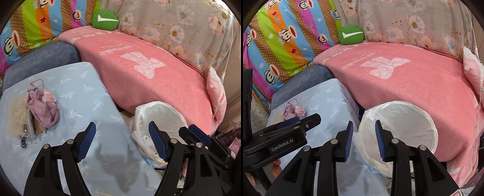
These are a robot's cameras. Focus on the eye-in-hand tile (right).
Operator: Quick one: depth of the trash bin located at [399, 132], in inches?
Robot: 16.2 in
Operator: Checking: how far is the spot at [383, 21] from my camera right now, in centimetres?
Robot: 69.2 cm
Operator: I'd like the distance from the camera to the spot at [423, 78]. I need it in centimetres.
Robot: 35.7 cm
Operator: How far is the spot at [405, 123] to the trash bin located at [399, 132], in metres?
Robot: 0.075 m
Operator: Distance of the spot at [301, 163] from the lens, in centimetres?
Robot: 4.9 cm
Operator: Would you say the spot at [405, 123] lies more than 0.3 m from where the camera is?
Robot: yes
